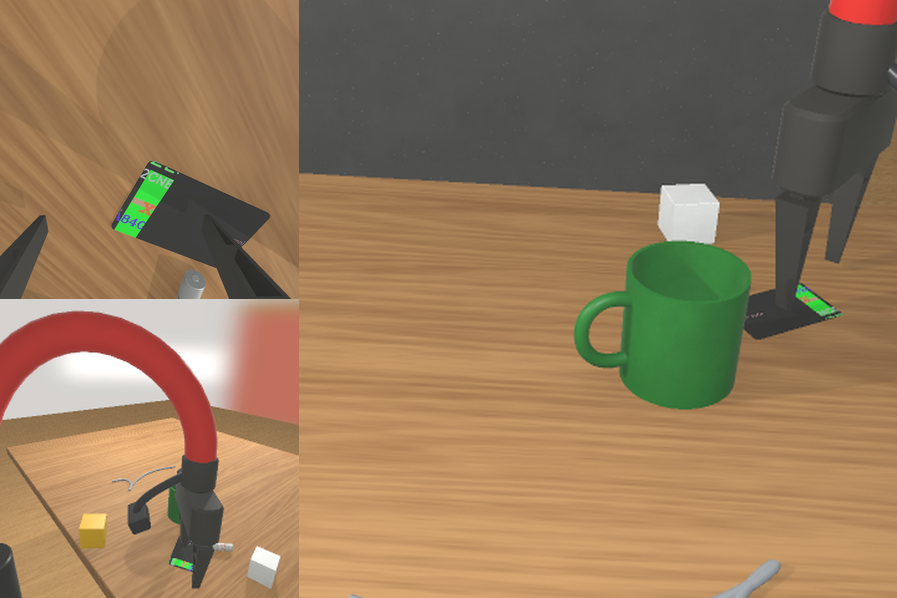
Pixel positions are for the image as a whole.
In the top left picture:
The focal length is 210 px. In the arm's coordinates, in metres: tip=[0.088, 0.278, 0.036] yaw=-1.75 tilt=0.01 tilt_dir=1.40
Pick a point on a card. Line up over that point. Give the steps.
Card: at (181, 211)
Where the gripper would land: (125, 214)
Offset right in the picture ~ 0.034 m
Offset up in the picture ~ 0.002 m
Picture right, in the arm's axes = (cos(yaw), sin(yaw)) = (cos(-1.75), sin(-1.75)) = (-0.178, -0.984)
Picture up, in the arm's axes = (-sin(yaw), cos(yaw)) = (0.984, -0.178)
Move = offset right * picture right + offset up * picture up = 0.034 * (-0.178, -0.984) + 0.002 * (0.984, -0.178) = (-0.004, -0.034) m
Goal = tip + move = (0.088, 0.278) + (-0.004, -0.034) = (0.084, 0.244) m
Length of the move = sqrt((-0.004)**2 + (-0.034)**2) = 0.034 m
Lined up to begin with (within 0.02 m)? 0.034 >= 0.02, so no
